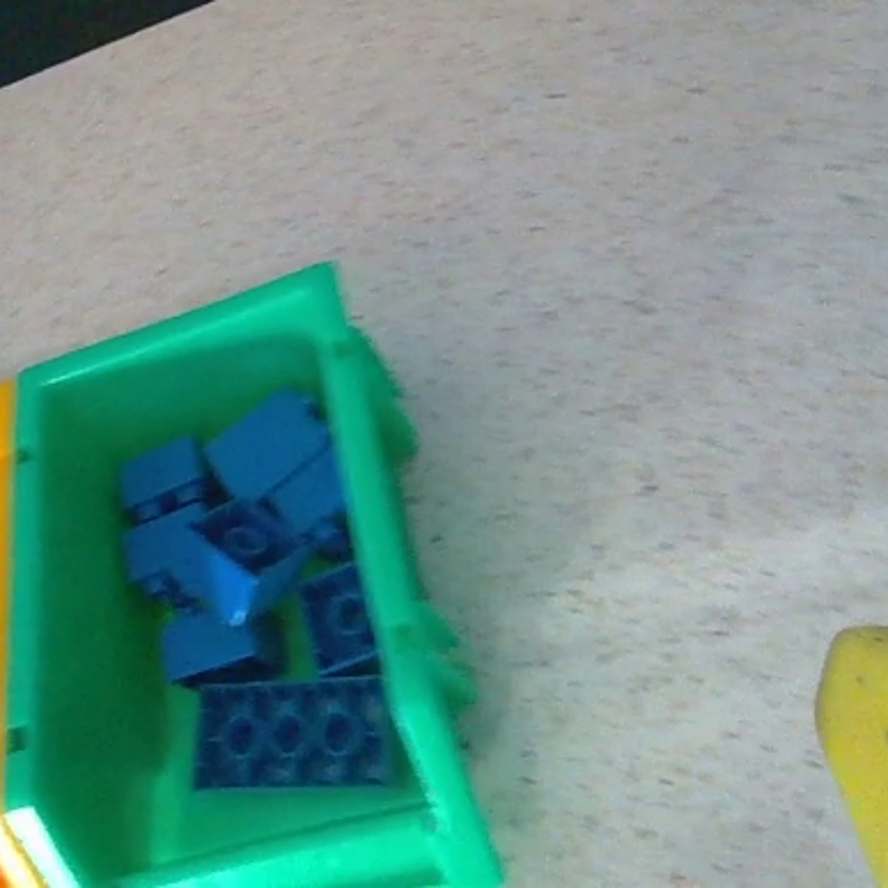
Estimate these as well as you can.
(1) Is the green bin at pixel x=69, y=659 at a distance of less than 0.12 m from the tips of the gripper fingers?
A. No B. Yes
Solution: A.
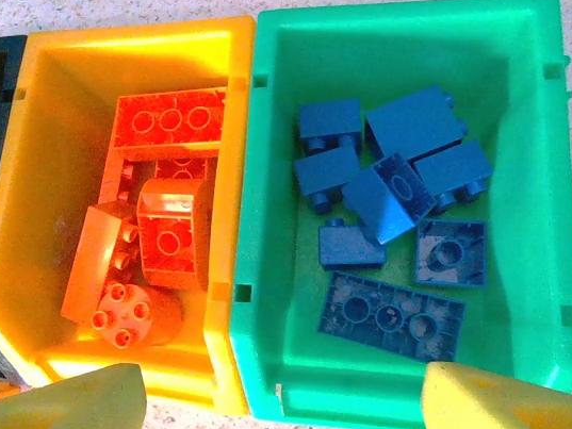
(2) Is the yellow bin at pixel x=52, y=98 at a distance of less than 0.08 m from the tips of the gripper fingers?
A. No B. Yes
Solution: A.
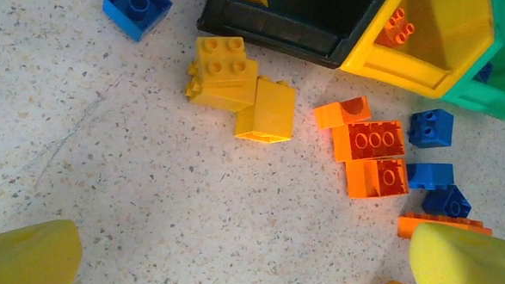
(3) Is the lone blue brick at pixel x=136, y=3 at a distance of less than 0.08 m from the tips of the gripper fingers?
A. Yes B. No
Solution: B.
